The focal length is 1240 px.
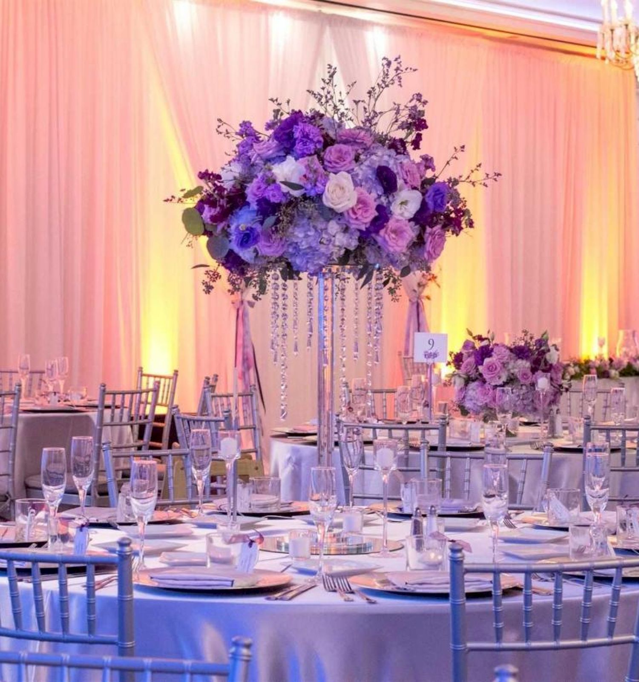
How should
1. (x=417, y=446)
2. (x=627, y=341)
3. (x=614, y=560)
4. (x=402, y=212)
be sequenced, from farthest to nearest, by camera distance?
1. (x=627, y=341)
2. (x=417, y=446)
3. (x=402, y=212)
4. (x=614, y=560)

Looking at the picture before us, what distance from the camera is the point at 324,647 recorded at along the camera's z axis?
2.25m

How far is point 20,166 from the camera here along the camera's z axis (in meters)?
8.77

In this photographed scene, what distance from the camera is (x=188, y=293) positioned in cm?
977

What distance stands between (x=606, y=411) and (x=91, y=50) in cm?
494

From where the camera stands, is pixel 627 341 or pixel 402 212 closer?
pixel 402 212

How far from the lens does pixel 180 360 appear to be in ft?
31.8

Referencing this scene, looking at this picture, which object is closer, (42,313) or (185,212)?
(185,212)

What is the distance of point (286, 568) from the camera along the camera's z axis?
2.63 meters

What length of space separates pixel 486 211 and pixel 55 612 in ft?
31.2

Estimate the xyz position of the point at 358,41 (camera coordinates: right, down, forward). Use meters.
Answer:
(0.34, -2.55, 10.56)

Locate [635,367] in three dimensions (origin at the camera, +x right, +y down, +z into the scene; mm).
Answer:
(2580, 217, 10094)

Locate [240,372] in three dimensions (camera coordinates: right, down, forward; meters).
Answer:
(-0.61, 0.24, 9.54)

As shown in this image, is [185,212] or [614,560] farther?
[185,212]

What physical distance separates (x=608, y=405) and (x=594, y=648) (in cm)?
382

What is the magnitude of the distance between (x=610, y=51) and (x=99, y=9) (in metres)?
3.72

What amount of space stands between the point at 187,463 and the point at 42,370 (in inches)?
179

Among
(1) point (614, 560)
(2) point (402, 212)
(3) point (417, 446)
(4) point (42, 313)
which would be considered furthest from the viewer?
(4) point (42, 313)

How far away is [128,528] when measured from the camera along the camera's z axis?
315 centimetres

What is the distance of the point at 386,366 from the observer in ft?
35.7

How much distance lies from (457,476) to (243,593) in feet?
9.26

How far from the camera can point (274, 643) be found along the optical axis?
88.7 inches

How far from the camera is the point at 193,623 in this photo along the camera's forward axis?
228 cm
